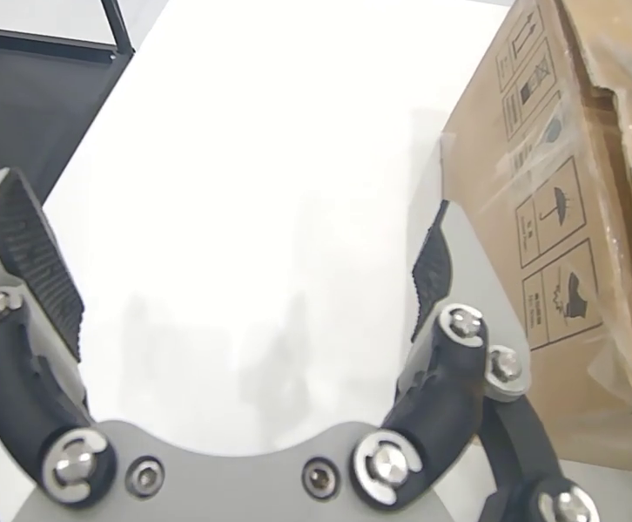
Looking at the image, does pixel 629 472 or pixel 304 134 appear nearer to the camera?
pixel 629 472

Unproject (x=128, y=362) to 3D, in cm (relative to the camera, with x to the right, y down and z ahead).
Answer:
(-12.5, 7.0, 27.5)

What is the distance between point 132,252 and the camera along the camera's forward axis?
0.303m

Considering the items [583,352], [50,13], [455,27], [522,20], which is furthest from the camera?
[50,13]

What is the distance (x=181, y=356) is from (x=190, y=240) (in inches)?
3.35

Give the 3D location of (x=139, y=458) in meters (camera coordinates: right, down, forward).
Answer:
(-0.027, 0.031, 0.065)

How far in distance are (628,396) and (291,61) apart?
367mm

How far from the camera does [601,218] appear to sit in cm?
16.8

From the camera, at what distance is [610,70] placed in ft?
0.617

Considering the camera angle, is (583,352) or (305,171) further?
(305,171)

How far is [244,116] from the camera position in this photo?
36.5 cm

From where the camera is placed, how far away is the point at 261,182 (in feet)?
1.117

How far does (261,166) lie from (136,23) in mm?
1257

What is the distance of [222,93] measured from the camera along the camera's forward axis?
373mm

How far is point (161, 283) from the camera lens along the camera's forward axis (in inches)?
11.73

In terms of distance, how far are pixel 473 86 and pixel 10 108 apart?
68.9 centimetres

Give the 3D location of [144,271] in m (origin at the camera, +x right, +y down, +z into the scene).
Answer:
(-0.125, 0.010, 0.299)

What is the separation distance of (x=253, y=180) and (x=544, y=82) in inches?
8.13

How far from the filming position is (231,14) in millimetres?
418

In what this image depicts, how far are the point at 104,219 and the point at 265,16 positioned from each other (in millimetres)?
288

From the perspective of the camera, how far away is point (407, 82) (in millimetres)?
401

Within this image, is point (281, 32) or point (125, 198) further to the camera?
point (281, 32)

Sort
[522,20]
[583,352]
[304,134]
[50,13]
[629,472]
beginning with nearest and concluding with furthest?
[583,352]
[522,20]
[629,472]
[304,134]
[50,13]
